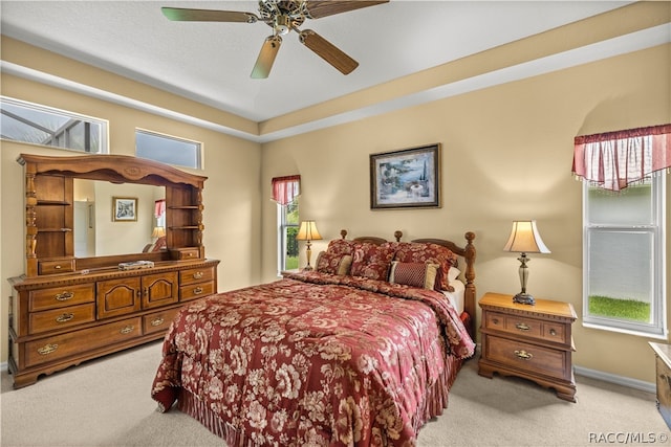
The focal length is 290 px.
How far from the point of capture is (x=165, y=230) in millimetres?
3855

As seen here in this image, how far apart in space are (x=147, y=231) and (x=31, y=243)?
3.57 ft

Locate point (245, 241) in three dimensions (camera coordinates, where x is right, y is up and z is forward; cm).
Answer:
(-154, -31, 495)

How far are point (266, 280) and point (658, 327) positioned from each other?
479 cm

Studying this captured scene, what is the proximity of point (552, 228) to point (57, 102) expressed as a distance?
5118mm

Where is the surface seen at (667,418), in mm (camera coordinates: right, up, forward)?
(1911, -1123, 1655)

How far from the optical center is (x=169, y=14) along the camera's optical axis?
1708 millimetres

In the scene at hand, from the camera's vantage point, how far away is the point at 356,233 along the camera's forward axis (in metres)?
4.04

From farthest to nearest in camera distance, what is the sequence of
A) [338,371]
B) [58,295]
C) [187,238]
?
[187,238], [58,295], [338,371]

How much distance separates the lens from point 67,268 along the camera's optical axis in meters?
2.85

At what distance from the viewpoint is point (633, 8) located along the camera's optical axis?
2.19 m

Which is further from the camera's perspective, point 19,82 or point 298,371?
point 19,82

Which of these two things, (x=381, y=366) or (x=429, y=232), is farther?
(x=429, y=232)

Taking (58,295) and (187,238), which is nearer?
(58,295)

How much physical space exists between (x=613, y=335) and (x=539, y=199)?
4.30 feet

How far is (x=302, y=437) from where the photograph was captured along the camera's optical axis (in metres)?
1.45

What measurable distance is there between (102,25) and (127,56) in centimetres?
45

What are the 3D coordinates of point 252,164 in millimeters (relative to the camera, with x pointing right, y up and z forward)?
(-1458, 1027, 5027)

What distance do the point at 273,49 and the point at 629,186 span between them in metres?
3.13

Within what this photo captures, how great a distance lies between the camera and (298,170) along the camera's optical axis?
15.3 feet

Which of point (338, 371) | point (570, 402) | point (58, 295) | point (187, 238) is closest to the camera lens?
point (338, 371)

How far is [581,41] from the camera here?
7.77 feet

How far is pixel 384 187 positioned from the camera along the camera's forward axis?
378 cm
